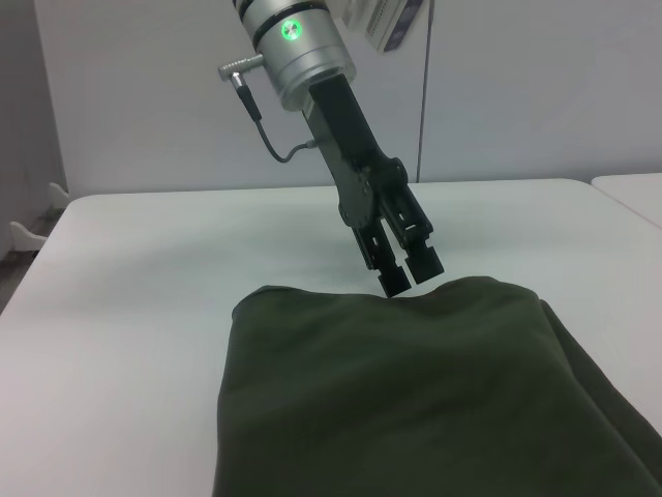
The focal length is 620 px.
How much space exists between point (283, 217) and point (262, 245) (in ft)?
0.237

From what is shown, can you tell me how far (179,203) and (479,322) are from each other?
387 mm

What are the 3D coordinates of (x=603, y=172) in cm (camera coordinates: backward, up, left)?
(-81.7, 10.0, -34.4)

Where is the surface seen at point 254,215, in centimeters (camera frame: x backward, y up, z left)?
(-66.5, 3.6, 8.7)

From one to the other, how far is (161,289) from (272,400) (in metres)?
0.196

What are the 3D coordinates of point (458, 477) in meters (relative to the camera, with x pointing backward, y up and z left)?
(-0.315, -0.114, -0.061)

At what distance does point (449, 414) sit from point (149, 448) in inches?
6.59

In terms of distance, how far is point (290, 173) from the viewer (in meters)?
0.749

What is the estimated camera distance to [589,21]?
0.731 metres

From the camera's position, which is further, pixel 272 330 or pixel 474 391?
pixel 272 330

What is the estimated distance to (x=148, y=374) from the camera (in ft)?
1.344

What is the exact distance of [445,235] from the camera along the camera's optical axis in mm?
623

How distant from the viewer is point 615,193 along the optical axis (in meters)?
0.745

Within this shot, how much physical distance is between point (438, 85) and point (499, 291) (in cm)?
34.1

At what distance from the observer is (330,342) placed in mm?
413

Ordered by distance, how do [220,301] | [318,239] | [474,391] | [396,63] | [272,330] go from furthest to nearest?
[396,63] → [318,239] → [220,301] → [272,330] → [474,391]

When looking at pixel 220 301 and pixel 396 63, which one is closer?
pixel 220 301

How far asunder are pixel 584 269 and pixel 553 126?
0.936 ft

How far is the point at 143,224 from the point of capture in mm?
638

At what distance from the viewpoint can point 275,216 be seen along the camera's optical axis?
0.663m

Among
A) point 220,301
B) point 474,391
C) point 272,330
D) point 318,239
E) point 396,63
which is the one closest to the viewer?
point 474,391

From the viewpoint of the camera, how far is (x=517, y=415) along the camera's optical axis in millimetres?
352

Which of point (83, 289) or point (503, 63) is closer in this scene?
point (83, 289)
